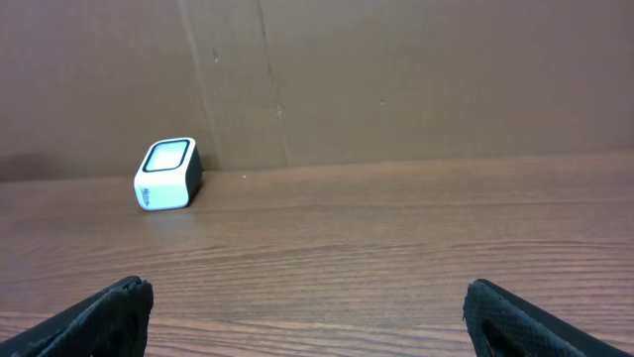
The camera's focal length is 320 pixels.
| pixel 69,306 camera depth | 0.365 m. |
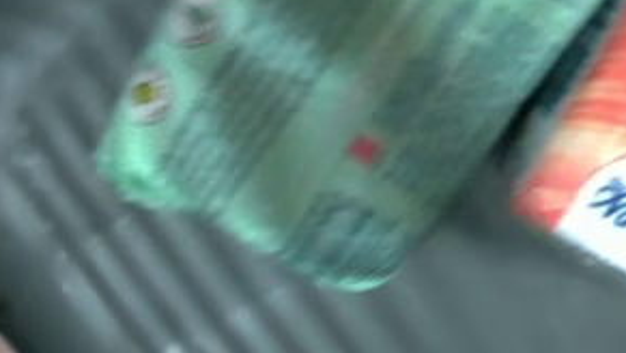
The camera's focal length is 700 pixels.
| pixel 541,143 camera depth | 0.134 m. |
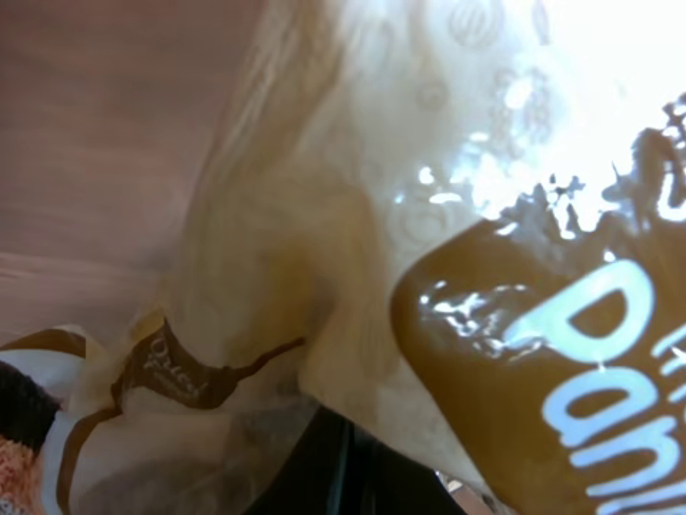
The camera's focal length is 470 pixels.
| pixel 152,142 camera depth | 0.493 m. |
